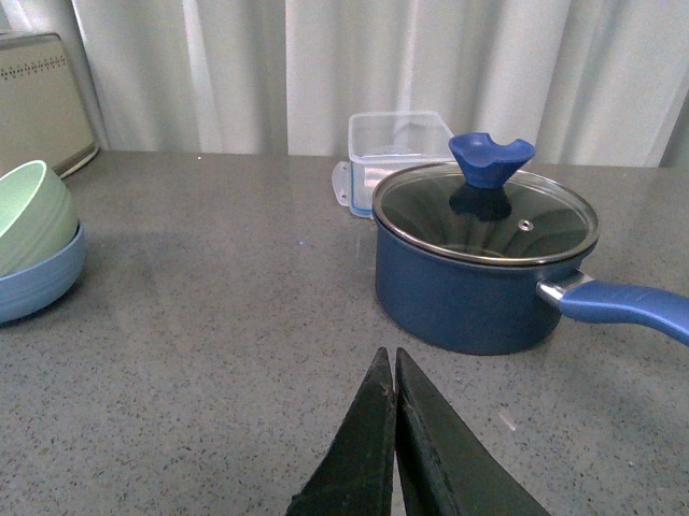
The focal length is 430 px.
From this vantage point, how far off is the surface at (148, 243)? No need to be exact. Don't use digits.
forty-six centimetres
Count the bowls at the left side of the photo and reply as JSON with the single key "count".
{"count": 2}
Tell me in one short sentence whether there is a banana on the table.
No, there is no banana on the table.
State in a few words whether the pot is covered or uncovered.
Covered with a lid
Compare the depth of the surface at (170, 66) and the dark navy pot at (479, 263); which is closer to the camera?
the dark navy pot at (479, 263)
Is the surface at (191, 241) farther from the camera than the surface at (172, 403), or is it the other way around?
the surface at (191, 241)
